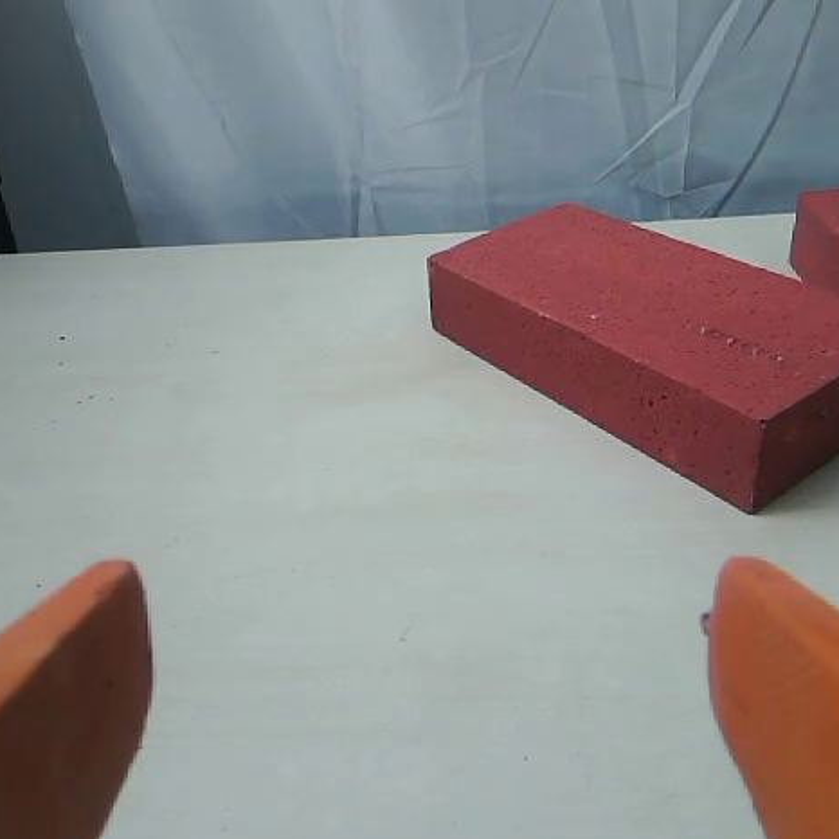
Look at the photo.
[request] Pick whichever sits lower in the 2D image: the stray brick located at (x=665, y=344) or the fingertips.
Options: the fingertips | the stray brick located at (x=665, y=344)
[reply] the fingertips
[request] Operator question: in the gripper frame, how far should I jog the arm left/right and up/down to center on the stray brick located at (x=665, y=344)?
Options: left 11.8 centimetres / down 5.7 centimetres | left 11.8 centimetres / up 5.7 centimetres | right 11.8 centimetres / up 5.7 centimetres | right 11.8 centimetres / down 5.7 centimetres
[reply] right 11.8 centimetres / down 5.7 centimetres
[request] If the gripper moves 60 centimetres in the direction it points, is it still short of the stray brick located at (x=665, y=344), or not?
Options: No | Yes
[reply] No
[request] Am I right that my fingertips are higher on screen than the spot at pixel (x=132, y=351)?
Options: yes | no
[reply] no
